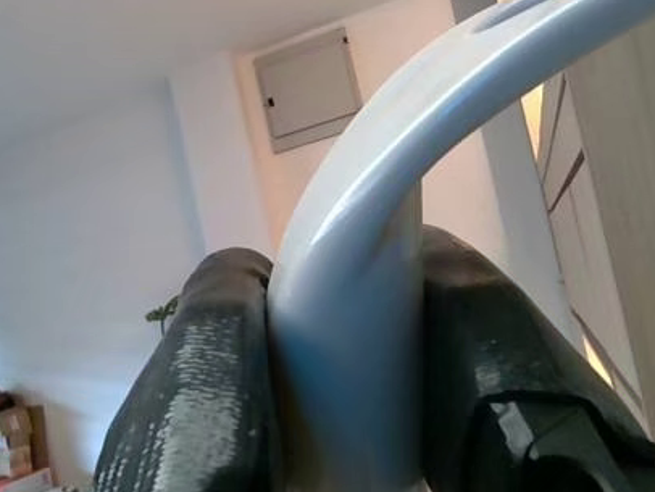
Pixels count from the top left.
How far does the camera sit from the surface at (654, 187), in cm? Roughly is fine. 84
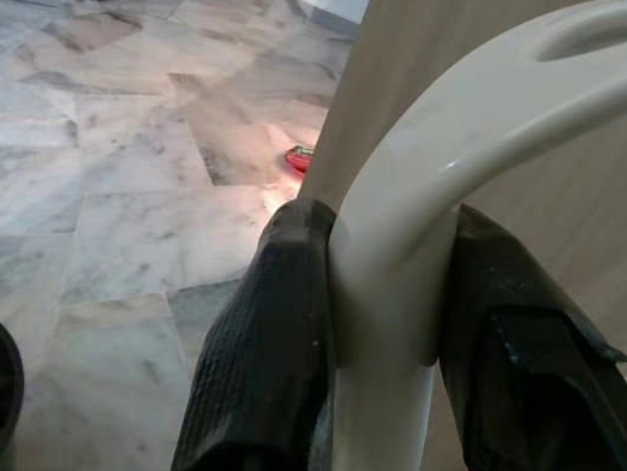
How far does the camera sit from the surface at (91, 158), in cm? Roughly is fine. 121
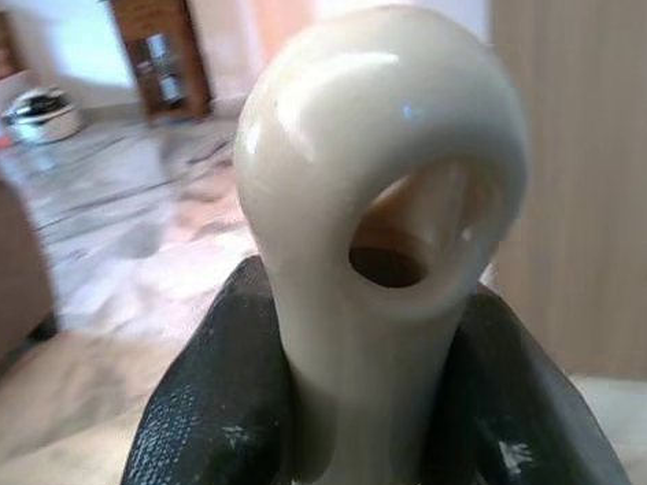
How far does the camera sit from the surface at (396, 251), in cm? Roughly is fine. 6
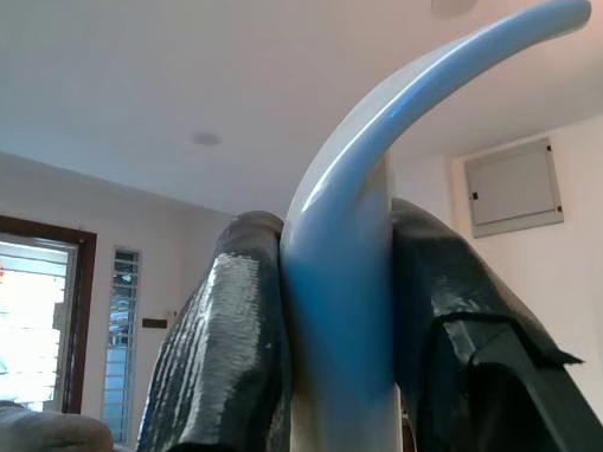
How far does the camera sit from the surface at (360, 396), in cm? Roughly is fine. 8
